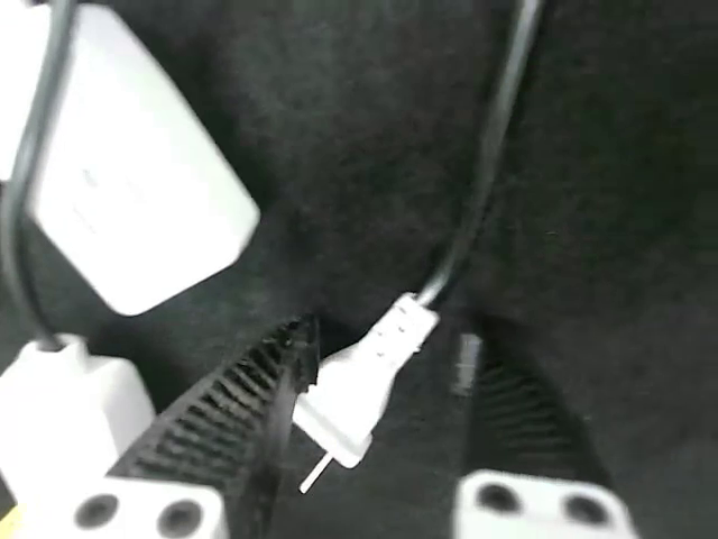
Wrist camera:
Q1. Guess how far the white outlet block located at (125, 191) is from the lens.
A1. 98 mm

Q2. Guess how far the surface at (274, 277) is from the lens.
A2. 119 mm

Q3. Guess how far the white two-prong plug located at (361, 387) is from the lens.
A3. 126 mm

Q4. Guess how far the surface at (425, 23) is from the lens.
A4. 92 mm

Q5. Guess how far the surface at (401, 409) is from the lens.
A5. 133 mm

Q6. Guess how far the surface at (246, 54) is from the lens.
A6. 97 mm

